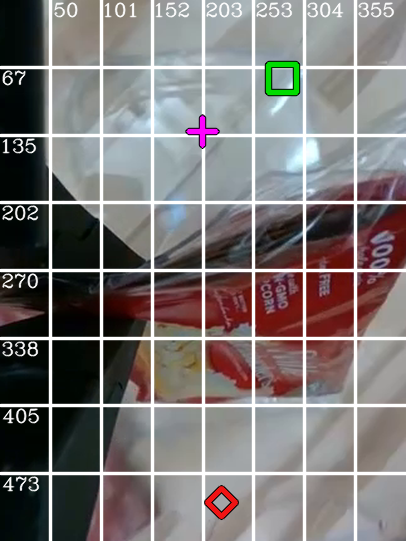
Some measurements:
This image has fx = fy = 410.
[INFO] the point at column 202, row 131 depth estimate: 9.5 inches.
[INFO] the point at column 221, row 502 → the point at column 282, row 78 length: 10.2 inches.
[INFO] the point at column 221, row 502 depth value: 9.5 inches.
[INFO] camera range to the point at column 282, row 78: 9.9 inches.
